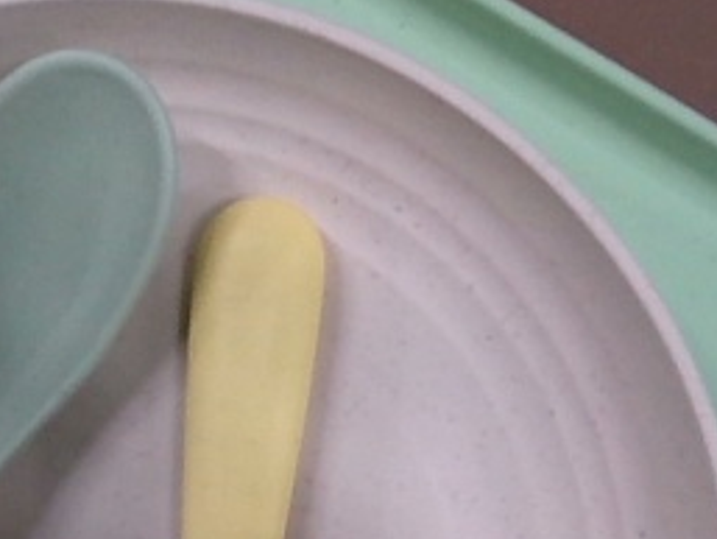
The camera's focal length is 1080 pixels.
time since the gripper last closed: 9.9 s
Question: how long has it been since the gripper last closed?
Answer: 9.9 seconds

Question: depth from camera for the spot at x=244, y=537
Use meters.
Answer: ~0.177 meters

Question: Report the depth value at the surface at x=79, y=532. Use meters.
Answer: ~0.182 meters

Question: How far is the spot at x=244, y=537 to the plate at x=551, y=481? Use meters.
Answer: ~0.053 meters

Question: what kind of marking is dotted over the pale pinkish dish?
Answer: speckles

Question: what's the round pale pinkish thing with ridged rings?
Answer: a plate

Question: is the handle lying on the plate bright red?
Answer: no, it's yellow

